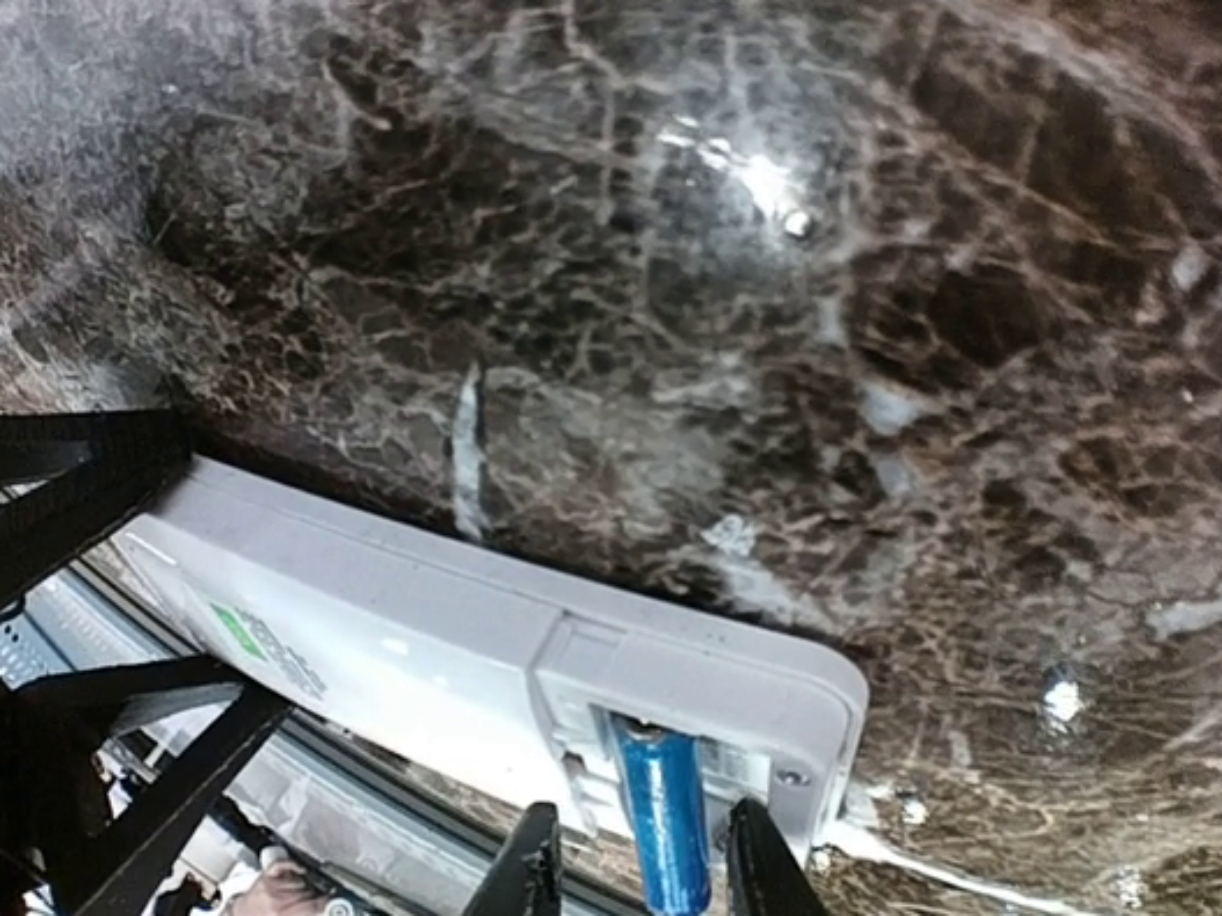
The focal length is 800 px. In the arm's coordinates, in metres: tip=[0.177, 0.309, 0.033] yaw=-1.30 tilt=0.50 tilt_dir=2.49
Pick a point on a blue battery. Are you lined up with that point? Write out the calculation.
Blue battery: pixel (659, 759)
Going straight down, the gripper lands at: (647, 827)
Offset right in the picture ≈ 0.000 m
Offset up in the picture ≈ 0.015 m
Picture right, in the arm's axes = (cos(yaw), sin(yaw)) = (cos(-1.30), sin(-1.30)) = (0.267, -0.964)
Picture up, in the arm's axes = (-sin(yaw), cos(yaw)) = (0.964, 0.267)
Move = offset right × picture right + offset up × picture up = 0.000 × (0.267, -0.964) + 0.015 × (0.964, 0.267) = (0.014, 0.004) m
Goal = tip + move = (0.177, 0.309) + (0.014, 0.004) = (0.191, 0.313) m
Distance to move = √(0.014² + 0.004²) = 0.015 m
Lined up (within 0.02 m)? 0.015 < 0.02, so yes
